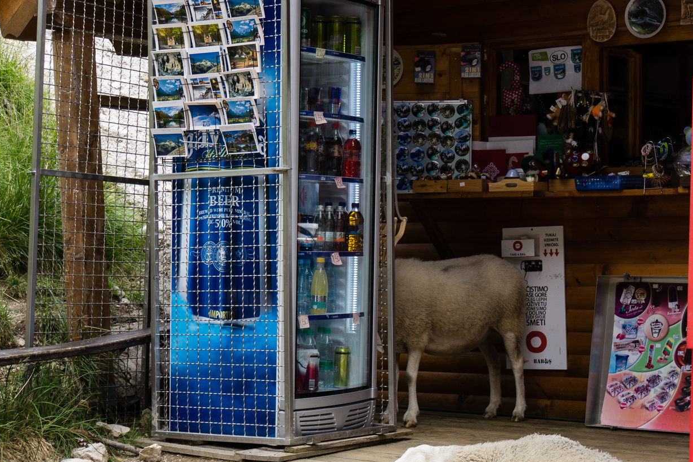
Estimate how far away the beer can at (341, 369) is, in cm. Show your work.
Edge pixels: (342, 346), (342, 387)
Real span ≈ 29.8 cm
Apparent span = 387 - 346 = 41 px
Focal length ≈ 770 px
Distance = focal length * real span / apparent span = 770 * 29.8 / 41 = 559.7 cm
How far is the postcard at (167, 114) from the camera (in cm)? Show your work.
Edge pixels: (154, 114), (185, 114)
Real span ≈ 21.0 cm
Apparent span = 185 - 154 = 31 px
Distance = focal length * real span / apparent span = 770 * 21.0 / 31 = 521.6 cm
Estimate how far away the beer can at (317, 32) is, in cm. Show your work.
Edge pixels: (319, 15), (318, 47)
Real span ≈ 22.1 cm
Apparent span = sqrt((319 - 318)^2 + (47 - 15)^2) = 32 px
Distance = focal length * real span / apparent span = 770 * 22.1 / 32 = 531.8 cm
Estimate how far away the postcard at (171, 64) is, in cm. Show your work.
Edge pixels: (153, 60), (186, 60)
Real span ≈ 22.1 cm
Apparent span = 186 - 153 = 33 px
Distance = focal length * real span / apparent span = 770 * 22.1 / 33 = 515.7 cm
